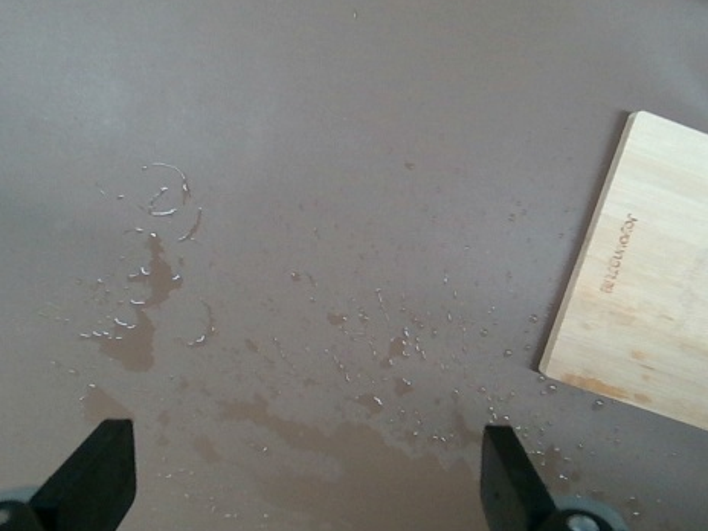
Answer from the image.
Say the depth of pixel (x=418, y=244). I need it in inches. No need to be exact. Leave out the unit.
20
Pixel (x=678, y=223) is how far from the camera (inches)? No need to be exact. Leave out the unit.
20
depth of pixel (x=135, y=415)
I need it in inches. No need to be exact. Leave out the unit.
20
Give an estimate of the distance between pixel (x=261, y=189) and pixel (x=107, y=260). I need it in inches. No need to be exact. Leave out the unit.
6
